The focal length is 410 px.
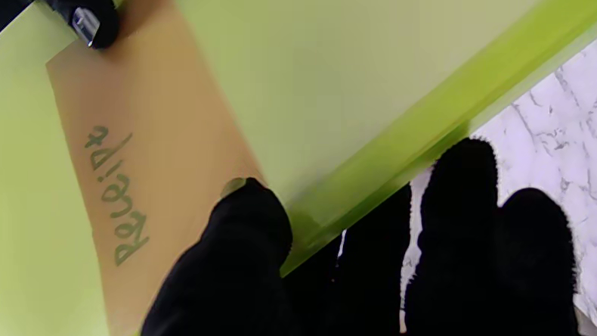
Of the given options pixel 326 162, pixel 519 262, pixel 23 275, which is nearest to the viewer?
pixel 519 262

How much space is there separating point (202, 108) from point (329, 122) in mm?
56

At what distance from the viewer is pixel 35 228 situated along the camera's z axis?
186 mm

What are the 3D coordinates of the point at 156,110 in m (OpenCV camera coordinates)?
(-0.057, -0.022, 0.178)

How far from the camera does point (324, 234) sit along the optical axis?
0.12 meters

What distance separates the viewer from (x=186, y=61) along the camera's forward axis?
179mm

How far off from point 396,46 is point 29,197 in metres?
0.17

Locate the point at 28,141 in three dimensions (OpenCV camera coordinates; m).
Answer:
(-0.125, -0.011, 0.205)

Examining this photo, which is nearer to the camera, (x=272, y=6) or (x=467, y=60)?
(x=467, y=60)

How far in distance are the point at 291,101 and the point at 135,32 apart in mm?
93

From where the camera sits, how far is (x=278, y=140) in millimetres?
145

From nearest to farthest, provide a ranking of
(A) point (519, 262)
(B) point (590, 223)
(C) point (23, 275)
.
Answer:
(A) point (519, 262), (C) point (23, 275), (B) point (590, 223)

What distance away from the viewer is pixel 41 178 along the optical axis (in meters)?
0.19

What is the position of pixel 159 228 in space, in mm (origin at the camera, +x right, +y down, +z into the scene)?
(-51, 23, 157)

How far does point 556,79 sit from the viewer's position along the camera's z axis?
313mm

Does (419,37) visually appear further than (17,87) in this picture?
No

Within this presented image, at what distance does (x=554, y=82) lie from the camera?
319 millimetres

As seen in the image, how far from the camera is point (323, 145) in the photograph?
0.14 m

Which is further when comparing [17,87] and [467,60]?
[17,87]

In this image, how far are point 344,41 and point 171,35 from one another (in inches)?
3.23

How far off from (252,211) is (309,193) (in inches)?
1.23

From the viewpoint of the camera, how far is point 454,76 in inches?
4.69

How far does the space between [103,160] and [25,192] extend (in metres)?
0.04
